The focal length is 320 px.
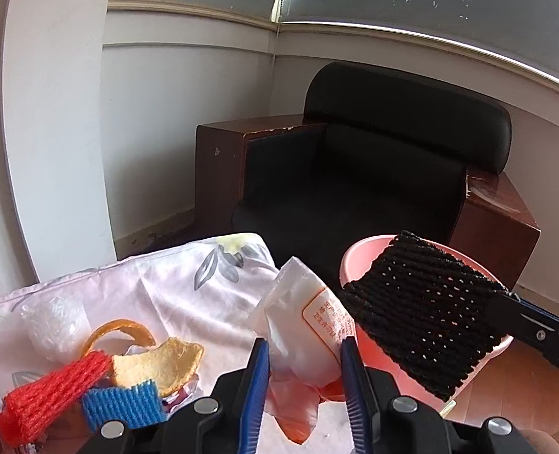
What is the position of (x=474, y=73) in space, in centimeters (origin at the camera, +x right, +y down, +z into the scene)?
(73.3, -63.5, 95.8)

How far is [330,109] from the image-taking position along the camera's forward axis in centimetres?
117.5

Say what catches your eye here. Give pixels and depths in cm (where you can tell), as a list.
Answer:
- clear plastic wad (53, 325)
- white printed wrapper (309, 325): 12.0 cm
- red foam net (53, 392)
- worktop (207, 290): 33.3 cm
- blue foam net (125, 405)

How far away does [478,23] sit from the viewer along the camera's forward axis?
88.0 cm

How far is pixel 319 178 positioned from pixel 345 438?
1001 millimetres

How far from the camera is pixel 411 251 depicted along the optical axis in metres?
0.187

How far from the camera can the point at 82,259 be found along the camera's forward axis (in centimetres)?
80.1

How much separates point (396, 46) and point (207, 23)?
2.513ft

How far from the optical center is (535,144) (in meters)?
0.916

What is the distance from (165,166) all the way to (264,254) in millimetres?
1006

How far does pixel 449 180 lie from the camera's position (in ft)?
3.080

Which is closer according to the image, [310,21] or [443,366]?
[443,366]

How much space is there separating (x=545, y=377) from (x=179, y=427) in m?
1.301

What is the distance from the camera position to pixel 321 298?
12.4 centimetres

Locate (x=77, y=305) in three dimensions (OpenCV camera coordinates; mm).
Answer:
(-181, 62, 233)

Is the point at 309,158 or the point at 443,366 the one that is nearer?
the point at 443,366

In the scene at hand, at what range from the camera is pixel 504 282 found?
1.765 ft
